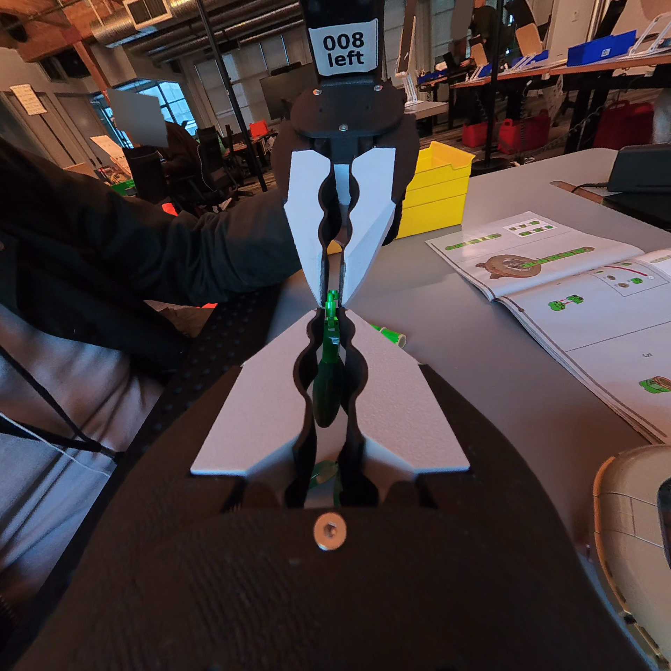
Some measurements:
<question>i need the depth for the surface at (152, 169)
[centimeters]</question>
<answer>216.6</answer>
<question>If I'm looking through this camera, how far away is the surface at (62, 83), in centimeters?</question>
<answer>491.1</answer>
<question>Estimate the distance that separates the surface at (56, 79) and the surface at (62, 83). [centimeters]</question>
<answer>8.9</answer>
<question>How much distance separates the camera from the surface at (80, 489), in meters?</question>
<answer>0.271</answer>
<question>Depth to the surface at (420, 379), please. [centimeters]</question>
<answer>8.9</answer>
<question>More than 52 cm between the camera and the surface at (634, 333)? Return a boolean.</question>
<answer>false</answer>
